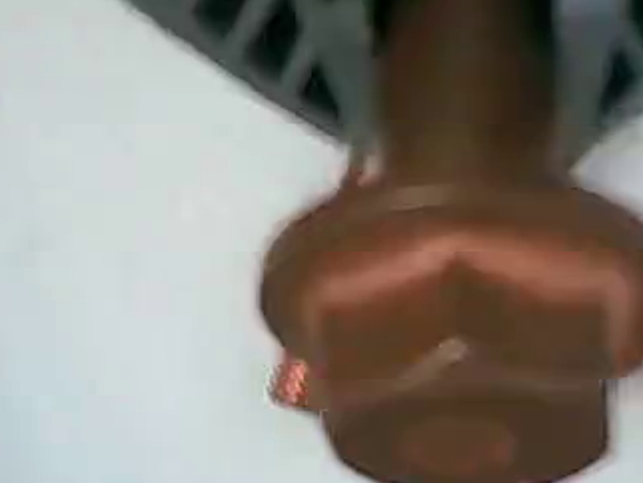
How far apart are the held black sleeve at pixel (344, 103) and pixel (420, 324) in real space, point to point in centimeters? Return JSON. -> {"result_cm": null}
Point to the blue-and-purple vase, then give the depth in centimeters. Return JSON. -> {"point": null, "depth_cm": null}
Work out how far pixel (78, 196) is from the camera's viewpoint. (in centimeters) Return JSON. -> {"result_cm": 30.8}
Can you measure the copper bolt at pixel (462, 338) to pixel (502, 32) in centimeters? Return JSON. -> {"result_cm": 3.0}
